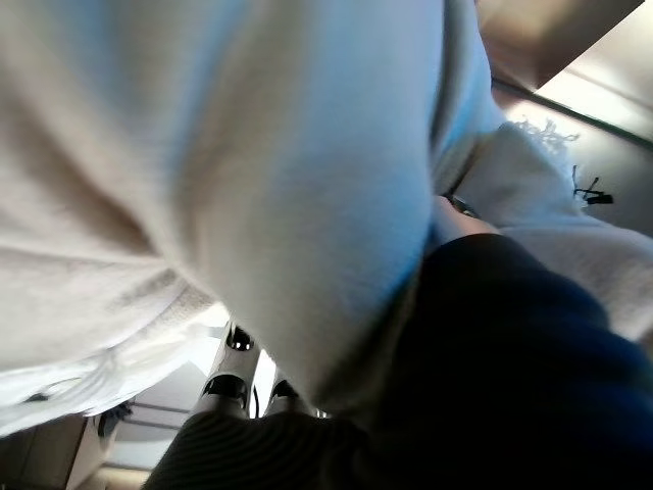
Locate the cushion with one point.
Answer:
(204, 153)

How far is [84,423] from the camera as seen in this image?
1.116 m
